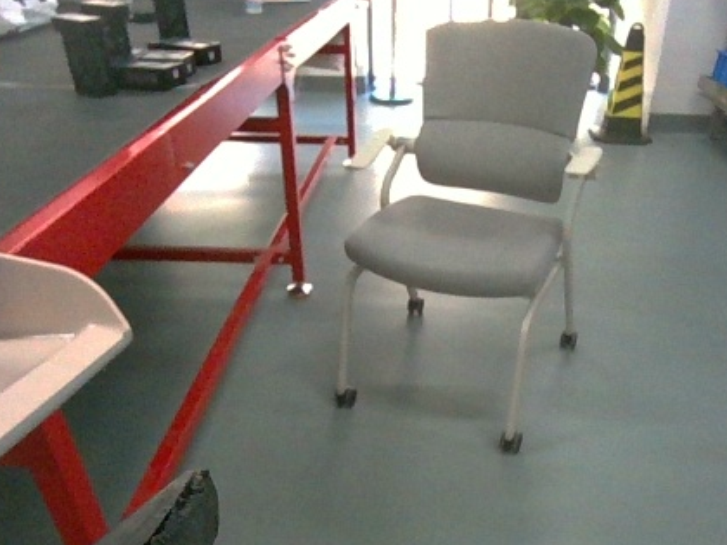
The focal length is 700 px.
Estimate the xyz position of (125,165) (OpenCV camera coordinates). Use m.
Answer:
(-0.328, -0.147, 1.019)

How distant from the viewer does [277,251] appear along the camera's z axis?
2.189m

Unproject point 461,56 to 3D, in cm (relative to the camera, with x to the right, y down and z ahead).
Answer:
(24.6, -53.4, 175.6)

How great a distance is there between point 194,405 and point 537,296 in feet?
2.547

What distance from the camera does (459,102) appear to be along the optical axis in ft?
5.817

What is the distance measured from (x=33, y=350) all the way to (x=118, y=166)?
0.729 meters

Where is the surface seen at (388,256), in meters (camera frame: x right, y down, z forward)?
(0.056, -0.031, 1.480)

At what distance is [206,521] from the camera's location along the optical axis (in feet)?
0.311

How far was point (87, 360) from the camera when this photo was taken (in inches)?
11.96

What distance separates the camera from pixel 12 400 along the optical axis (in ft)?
0.903

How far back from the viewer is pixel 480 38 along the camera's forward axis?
1.730 meters

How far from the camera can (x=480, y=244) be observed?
4.950 ft

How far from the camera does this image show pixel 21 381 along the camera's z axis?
28.7 centimetres

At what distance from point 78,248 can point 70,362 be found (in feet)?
2.109

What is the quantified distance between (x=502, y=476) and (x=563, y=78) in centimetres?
93.7

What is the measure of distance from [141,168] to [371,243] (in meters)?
0.596

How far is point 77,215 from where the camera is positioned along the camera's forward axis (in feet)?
2.957

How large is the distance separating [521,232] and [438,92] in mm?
461
